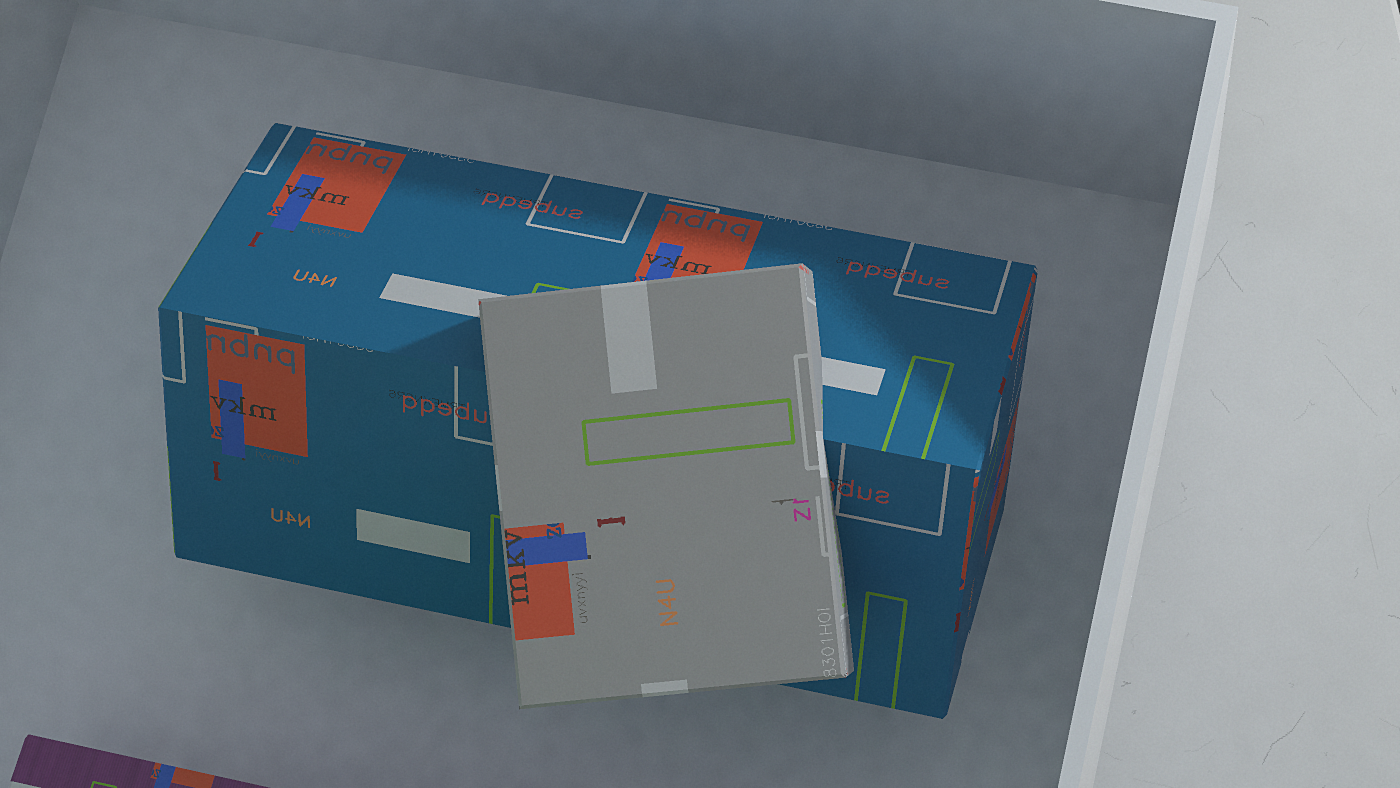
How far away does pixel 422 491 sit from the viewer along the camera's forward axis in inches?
29.53

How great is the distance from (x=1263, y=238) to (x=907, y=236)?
87 millimetres

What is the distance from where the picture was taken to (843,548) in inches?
28.72

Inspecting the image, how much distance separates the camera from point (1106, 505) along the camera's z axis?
0.808 m

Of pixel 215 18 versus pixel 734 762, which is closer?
pixel 734 762

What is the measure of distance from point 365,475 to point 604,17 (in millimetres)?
128

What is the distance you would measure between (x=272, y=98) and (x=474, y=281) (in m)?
0.136

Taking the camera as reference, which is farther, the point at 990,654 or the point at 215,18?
the point at 215,18

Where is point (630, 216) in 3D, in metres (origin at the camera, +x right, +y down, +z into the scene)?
(-0.016, -0.041, 0.771)

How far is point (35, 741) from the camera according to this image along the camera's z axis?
0.778 metres

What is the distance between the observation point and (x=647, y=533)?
0.708 m

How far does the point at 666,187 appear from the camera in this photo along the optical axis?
84.3cm

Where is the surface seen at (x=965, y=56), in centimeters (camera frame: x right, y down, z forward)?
(6.1, -7.7, 76.8)

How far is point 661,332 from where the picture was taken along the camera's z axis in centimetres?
70.8

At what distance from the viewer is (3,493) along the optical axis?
32.93 inches

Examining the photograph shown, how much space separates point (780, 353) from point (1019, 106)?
118 mm

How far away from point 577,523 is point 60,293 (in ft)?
0.666

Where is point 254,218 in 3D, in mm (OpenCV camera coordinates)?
(-101, -40, 763)

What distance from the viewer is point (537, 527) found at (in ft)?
2.330

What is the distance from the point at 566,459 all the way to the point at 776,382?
4.7 centimetres
